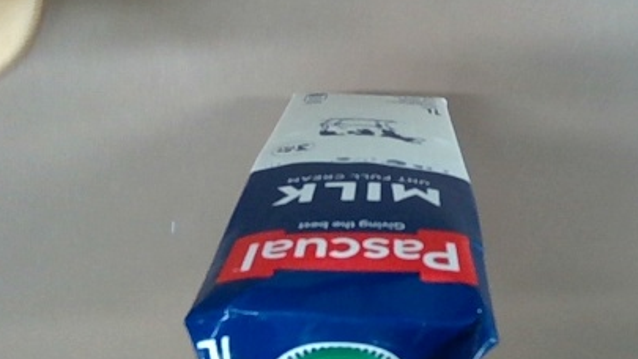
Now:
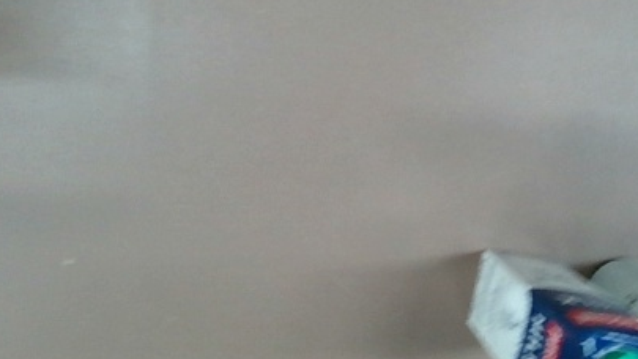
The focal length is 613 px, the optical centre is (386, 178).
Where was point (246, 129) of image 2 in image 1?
[554, 80]
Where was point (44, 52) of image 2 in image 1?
[275, 1]
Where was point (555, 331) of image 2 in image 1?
out of view
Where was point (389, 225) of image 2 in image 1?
out of view
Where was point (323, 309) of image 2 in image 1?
out of view
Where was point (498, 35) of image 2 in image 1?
out of view
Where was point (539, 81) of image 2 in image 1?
out of view
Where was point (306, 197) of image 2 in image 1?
out of view
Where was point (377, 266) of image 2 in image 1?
out of view
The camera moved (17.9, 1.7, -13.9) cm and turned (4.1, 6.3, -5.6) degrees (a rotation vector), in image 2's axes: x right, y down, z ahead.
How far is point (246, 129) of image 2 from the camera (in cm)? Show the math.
Match in image 1: (554, 80)
Lens distortion: small
With the camera's turn undone = (554, 80) rotated by (-4.1, -6.3, 5.6) degrees = (489, 139)
Disparity in x = 489 - 246 = 243 px
Pixels from centre = 489 - 386 = 103 px
Depth = (focal length * move right - pixels from centre * move ahead) / disparity = (613 * 17.9 - 103 * (-13.9)) / 243 = (10972.7 - (-1431.7)) / 243 = 12404.4 / 243 = 51.0 cm
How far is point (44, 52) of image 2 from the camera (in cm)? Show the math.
Match in image 1: (275, 1)
Lens distortion: small
With the camera's turn undone = (275, 1) rotated by (-4.1, -6.3, 5.6) degrees = (223, 31)
Disparity in x = 223 - 44 = 179 px
Pixels from centre = 223 - 386 = -163 px
Depth = (focal length * move right - pixels from centre * move ahead) / disparity = (613 * 17.9 - (-163) * (-13.9)) / 179 = (10972.7 - 2265.7) / 179 = 8707 / 179 = 48.6 cm
